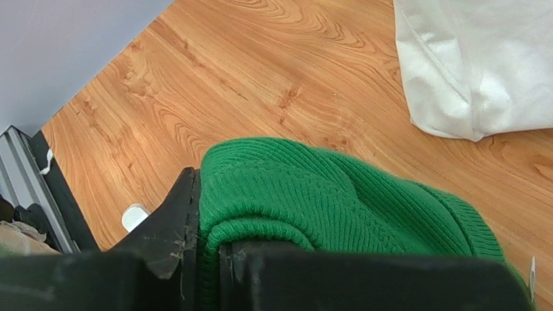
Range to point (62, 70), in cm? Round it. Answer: 71 cm
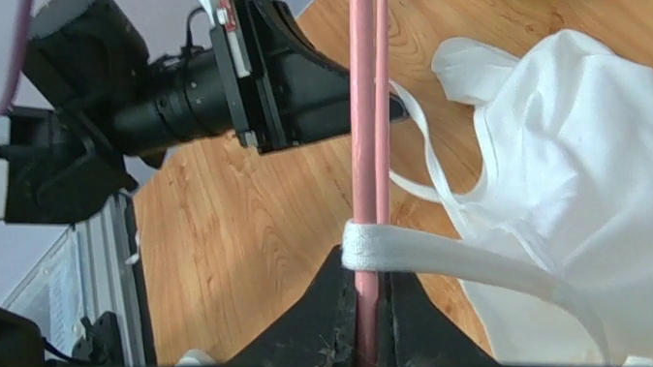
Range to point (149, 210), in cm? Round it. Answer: 75 cm
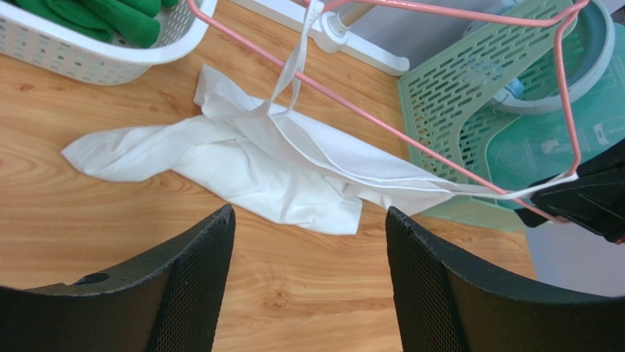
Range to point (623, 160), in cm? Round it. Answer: 30 cm
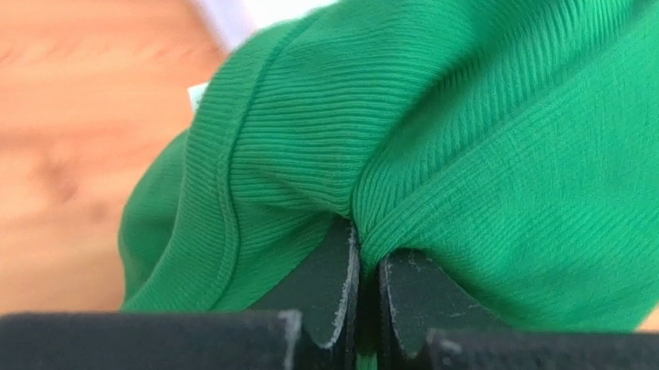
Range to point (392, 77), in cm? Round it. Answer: 11 cm
